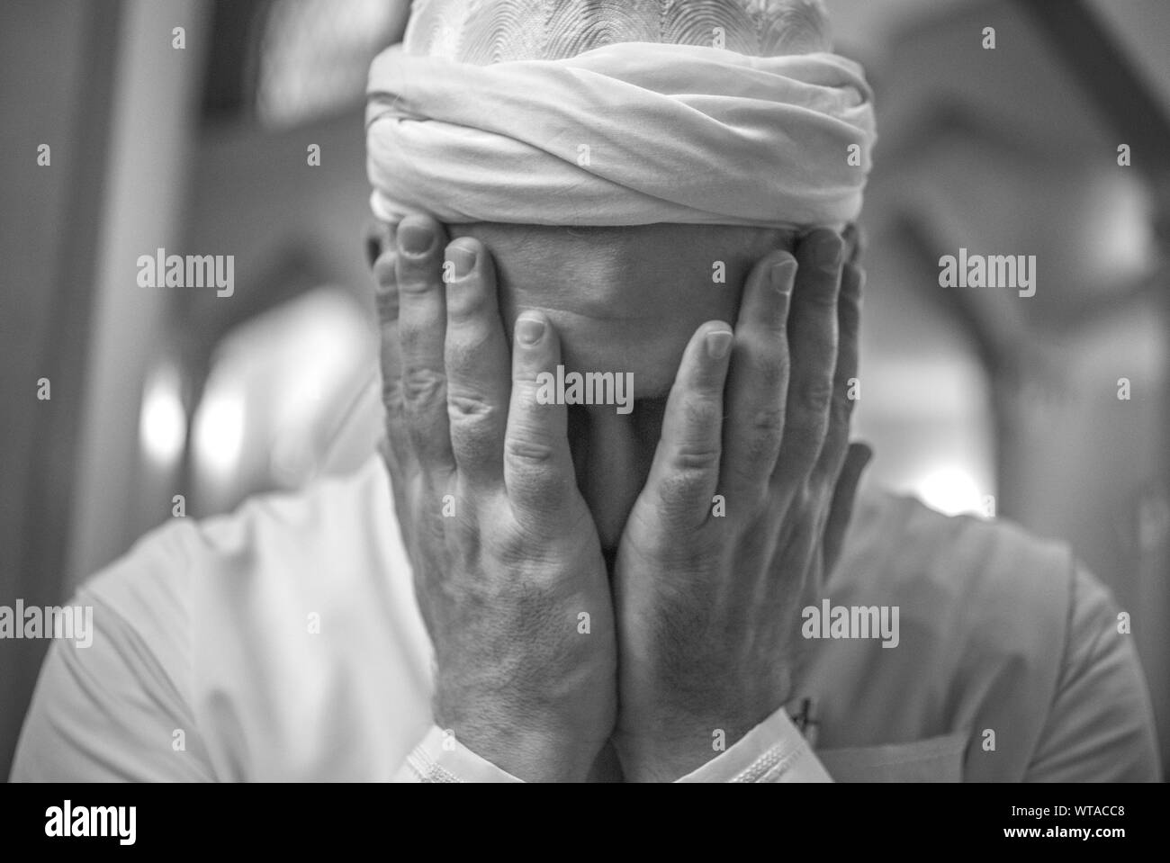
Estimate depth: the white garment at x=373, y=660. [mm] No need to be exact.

801

